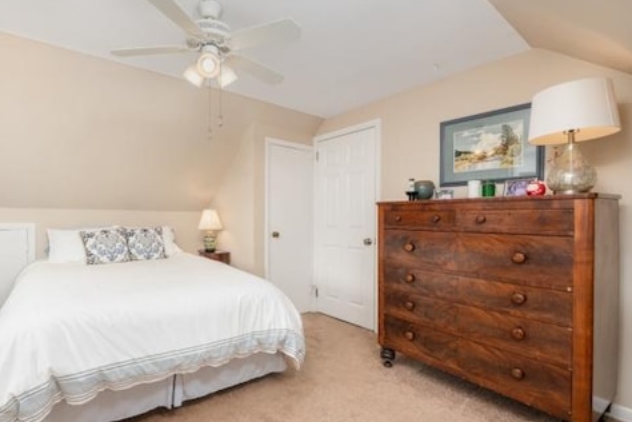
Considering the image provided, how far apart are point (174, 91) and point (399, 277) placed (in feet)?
7.99

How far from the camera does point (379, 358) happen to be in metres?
2.68

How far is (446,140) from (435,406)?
195 cm

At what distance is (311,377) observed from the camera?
2322 millimetres

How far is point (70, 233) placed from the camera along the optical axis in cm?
296

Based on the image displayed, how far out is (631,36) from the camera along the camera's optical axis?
1.63 meters

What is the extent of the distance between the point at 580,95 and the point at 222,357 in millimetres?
2270

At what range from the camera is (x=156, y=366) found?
5.28 feet

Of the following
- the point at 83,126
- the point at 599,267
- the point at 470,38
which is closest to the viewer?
the point at 599,267

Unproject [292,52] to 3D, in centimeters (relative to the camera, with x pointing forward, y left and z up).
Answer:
(240, 18, 110)

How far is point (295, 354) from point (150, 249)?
190 centimetres

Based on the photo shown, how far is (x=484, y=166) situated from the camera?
2.64 metres

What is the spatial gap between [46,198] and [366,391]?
132 inches

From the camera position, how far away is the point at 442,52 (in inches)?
98.0

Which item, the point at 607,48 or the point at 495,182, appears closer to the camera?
the point at 607,48

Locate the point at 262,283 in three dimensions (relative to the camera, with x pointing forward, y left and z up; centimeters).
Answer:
(220, 38, -49)

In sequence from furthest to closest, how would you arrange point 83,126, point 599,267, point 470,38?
point 83,126
point 470,38
point 599,267

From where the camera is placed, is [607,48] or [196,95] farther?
[196,95]

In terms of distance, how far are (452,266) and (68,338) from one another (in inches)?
84.1

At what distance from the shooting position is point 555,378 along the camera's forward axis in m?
1.76

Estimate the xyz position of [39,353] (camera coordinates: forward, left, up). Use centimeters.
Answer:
(131, 121, -62)

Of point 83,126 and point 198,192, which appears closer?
point 83,126

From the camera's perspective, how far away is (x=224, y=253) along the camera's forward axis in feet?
12.6
